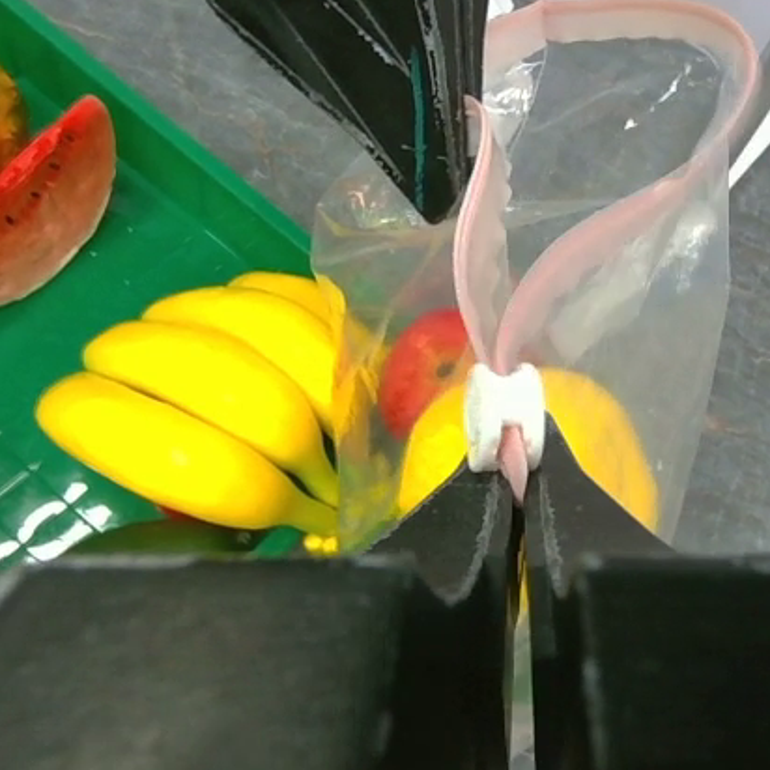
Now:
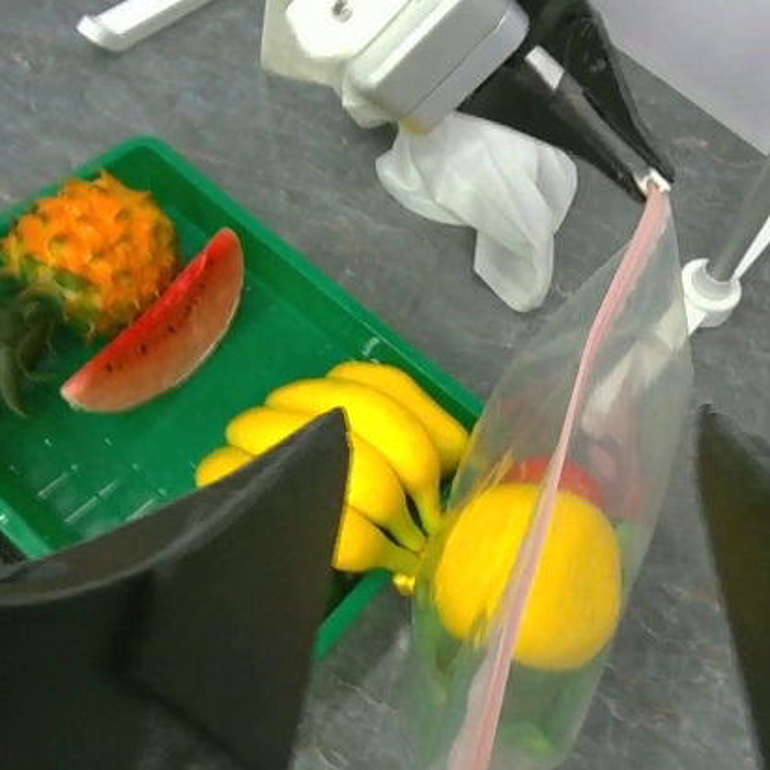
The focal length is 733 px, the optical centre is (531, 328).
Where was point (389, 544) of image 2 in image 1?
[299, 494]
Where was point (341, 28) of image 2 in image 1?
moved
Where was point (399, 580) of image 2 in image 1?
[311, 542]
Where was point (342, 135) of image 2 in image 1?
hidden
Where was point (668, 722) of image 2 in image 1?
hidden
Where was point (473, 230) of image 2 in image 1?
hidden
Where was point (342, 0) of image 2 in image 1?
out of view
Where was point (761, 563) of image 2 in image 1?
on the gripper
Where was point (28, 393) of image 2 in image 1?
out of view
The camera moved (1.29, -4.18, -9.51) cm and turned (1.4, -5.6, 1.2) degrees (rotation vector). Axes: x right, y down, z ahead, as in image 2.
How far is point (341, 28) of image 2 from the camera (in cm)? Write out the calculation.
In image 1: it moved, so can't triangulate
Estimated depth ≈ 17.2 cm
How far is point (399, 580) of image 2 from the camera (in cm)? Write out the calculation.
In image 1: (311, 542)
Lens distortion: small
With the camera's turn undone = (311, 542) rotated by (-1.4, 5.6, -1.2) degrees = (390, 560)
Disparity in y = 560 − 580 = -20 px
Pixels from centre = 560 − 328 = 232 px
Depth = (focal length × move down − pixels from centre × move ahead) / disparity = (733 × (-4.18) − 232 × (-9.51)) / (-20) = (-3063.94 − (-2206.32)) / (-20) = -857.62 / (-20) = 42.9 cm
